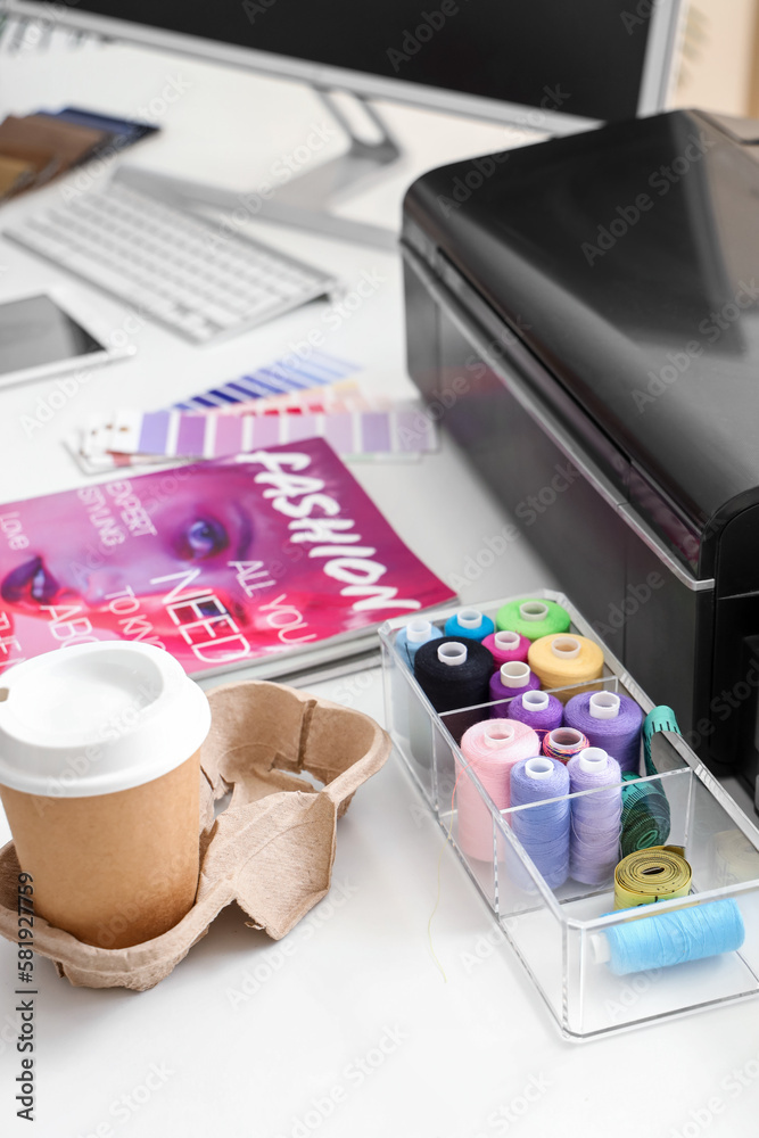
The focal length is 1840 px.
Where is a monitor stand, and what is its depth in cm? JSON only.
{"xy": [302, 188], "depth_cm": 153.9}
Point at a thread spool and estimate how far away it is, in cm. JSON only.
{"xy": [670, 938], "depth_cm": 76.0}
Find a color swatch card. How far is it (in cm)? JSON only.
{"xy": [257, 431], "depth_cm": 120.1}
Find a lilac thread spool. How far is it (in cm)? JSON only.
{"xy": [594, 816], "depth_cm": 80.0}
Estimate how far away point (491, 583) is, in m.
1.038
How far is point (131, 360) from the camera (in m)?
1.322
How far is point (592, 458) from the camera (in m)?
0.927
